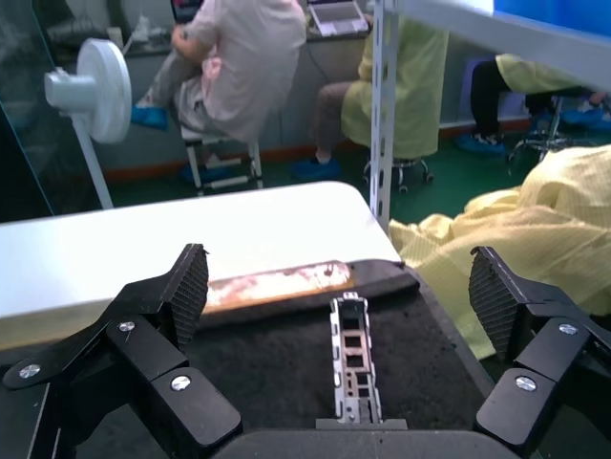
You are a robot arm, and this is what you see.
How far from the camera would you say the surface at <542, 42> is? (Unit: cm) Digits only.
24.4
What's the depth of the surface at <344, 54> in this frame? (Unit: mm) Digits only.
2468
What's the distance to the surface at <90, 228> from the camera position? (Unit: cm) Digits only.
59.6
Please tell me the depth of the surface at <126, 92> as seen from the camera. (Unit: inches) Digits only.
57.8
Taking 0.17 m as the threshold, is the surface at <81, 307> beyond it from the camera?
Yes.
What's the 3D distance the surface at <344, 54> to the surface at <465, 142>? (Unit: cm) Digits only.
98.2
